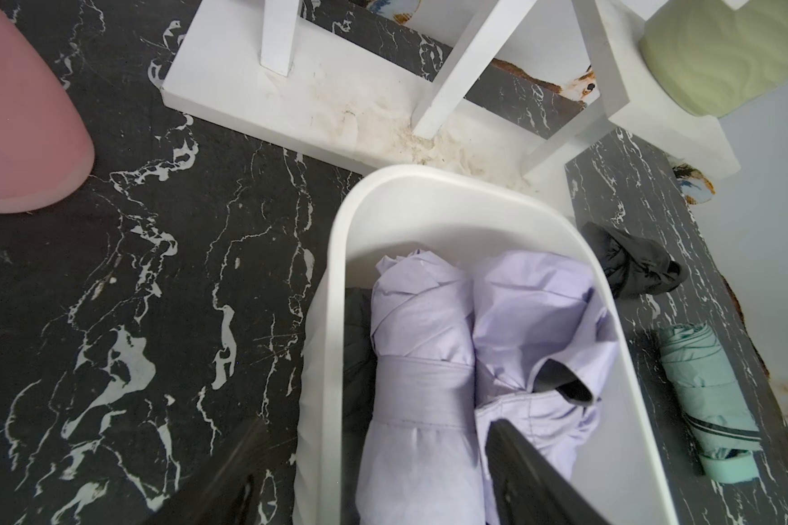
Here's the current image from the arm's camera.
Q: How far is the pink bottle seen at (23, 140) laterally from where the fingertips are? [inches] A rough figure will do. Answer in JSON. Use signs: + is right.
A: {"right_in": -7}
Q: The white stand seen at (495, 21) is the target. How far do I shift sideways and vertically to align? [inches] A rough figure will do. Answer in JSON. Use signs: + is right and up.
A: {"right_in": 3, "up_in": 5}
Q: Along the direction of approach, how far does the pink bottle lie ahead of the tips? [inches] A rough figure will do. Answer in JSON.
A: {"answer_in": 4}
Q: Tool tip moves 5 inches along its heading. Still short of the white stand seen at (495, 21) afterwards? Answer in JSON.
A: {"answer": true}
